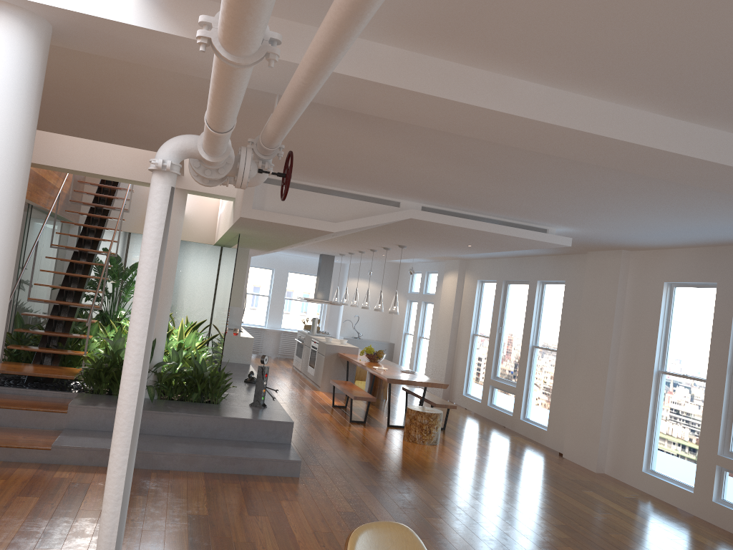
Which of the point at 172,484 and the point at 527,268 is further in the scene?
the point at 527,268

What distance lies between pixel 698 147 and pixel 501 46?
1334 millimetres

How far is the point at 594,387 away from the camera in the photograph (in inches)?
310

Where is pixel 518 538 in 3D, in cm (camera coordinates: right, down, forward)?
(118, 205, 493)

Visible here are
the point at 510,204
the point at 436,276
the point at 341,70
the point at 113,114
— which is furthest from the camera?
the point at 436,276

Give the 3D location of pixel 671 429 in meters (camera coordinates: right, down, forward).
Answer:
(3.29, 1.66, 6.84)

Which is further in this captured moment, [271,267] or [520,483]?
[271,267]

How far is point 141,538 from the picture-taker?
399cm

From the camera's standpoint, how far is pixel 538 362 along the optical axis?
31.2 feet

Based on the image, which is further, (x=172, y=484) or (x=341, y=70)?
(x=172, y=484)

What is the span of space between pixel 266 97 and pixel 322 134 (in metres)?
0.71

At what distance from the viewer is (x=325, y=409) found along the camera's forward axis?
935 centimetres

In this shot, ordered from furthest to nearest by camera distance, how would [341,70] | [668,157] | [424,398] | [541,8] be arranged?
[424,398]
[668,157]
[341,70]
[541,8]

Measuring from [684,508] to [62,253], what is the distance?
9.17m

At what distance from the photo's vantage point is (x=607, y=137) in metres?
3.12

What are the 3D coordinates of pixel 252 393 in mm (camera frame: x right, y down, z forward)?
(-1387, 1440, 7714)

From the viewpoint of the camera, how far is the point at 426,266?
46.9 feet

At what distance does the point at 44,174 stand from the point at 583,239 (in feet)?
20.9

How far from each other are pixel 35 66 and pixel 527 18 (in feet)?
6.40

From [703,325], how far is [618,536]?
2.57 metres

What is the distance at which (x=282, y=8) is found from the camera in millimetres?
2573

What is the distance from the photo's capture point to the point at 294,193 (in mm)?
5987

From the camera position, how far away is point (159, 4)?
254cm
